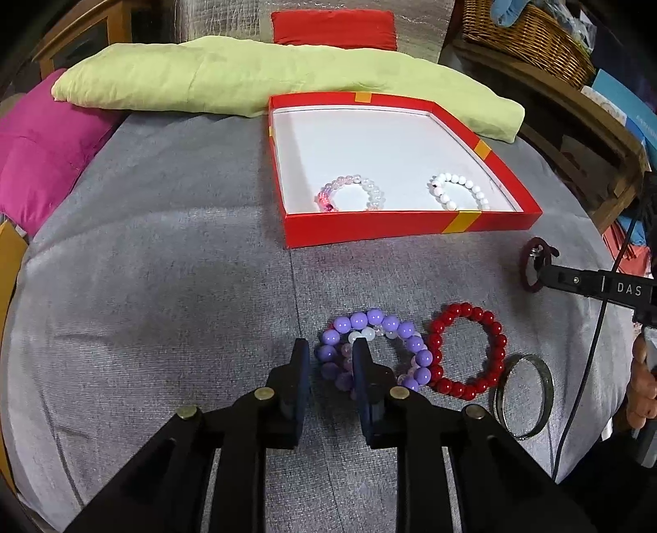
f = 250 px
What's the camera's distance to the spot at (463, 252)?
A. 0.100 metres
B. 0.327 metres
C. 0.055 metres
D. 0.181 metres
D.
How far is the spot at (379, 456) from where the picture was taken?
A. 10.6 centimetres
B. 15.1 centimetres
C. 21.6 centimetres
A.
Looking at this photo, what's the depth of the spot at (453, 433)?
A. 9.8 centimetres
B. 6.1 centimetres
B.
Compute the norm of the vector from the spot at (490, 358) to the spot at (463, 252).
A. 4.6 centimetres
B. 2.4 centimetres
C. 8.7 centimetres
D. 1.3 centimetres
C.
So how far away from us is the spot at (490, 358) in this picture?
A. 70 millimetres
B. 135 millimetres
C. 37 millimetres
B.
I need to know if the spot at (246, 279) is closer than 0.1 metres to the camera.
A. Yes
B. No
B.
